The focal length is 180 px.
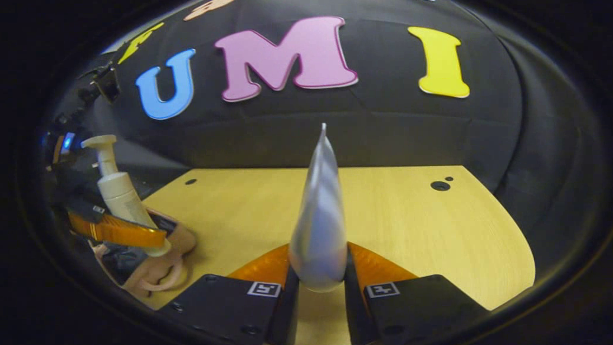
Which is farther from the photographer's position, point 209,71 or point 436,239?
point 209,71

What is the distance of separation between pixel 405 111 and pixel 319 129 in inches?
10.23

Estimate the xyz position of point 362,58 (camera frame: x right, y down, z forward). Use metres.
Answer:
(0.136, -0.343, 0.347)

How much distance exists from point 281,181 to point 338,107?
29.8 centimetres

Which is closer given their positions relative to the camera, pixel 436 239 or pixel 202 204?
pixel 436 239

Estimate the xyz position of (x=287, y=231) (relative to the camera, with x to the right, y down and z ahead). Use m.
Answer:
(-0.039, 0.133, 0.338)

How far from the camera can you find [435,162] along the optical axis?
1.612ft

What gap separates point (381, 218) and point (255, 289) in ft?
1.071

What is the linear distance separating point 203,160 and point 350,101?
63.1 centimetres

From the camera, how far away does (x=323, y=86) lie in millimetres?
423

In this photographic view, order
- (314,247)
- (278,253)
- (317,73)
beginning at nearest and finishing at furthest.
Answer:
(314,247) → (278,253) → (317,73)

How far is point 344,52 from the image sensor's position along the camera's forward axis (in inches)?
13.63

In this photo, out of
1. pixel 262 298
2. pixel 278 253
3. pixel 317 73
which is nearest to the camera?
pixel 262 298

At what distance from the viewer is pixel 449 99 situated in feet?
1.119

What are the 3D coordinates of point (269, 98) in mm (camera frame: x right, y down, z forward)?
(-109, -245, 468)

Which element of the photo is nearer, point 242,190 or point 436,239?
point 436,239

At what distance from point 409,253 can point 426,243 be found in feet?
0.150

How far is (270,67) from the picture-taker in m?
0.403

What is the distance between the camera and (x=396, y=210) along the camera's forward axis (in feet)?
1.141

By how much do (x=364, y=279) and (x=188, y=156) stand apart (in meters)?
0.821

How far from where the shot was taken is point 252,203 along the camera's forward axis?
44.9cm

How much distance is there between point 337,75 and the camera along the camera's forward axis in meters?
0.394

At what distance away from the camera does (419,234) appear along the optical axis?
26.9 centimetres
